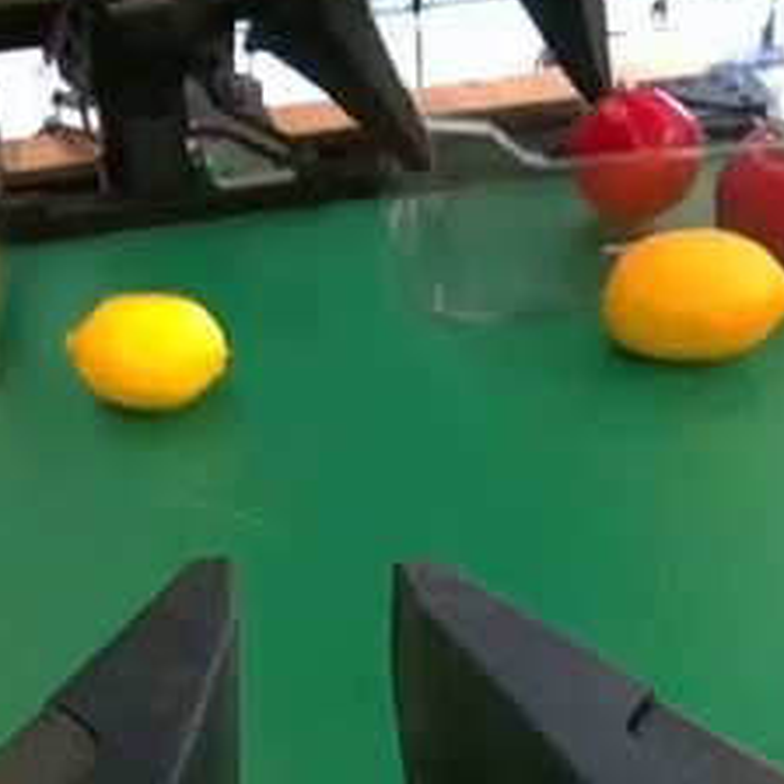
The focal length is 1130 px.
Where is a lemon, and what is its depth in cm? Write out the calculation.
Location: (148, 344)
Edges: (71, 351), (225, 351)
Size in pixels = 225 - 71 = 154 px
Actual size ≈ 6.8 cm
Distance = focal length * actual size / size in pixels = 1130 * 6.8 / 154 = 49.9 cm
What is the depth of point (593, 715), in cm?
7.2
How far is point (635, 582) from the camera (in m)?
0.402
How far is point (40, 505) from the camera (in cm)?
46.4
